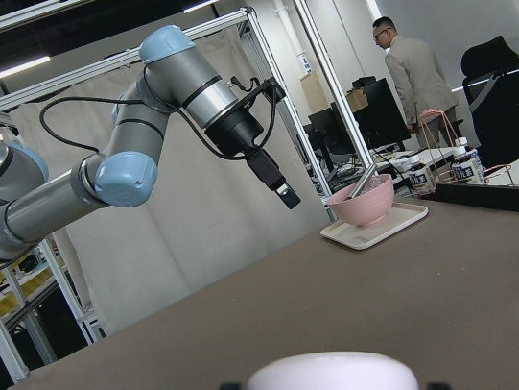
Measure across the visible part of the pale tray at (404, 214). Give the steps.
True size ≈ 25.4 cm
Edge pixels: (333, 240), (427, 211)
Size in pixels = √((427 − 333)² + (240 − 211)²) = 98 px
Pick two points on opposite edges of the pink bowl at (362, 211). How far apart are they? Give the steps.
True size ≈ 16.8 cm
Edge pixels: (335, 213), (393, 193)
Size in pixels = √((393 − 335)² + (213 − 193)²) = 61 px
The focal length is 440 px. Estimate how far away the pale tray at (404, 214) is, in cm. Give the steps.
Depth = focal length × true size ÷ size in pixels = 440 × 25.4 ÷ 98 = 114.0 cm
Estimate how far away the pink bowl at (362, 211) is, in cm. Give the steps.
Depth = focal length × true size ÷ size in pixels = 440 × 16.8 ÷ 61 = 121.2 cm
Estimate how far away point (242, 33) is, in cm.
203.8
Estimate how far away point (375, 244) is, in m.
1.053
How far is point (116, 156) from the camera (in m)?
0.584
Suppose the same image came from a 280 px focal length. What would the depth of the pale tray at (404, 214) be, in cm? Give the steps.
Depth = focal length × true size ÷ size in pixels = 280 × 25.4 ÷ 98 = 72.6 cm
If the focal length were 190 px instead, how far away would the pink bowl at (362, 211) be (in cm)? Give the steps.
Depth = focal length × true size ÷ size in pixels = 190 × 16.8 ÷ 61 = 52.3 cm
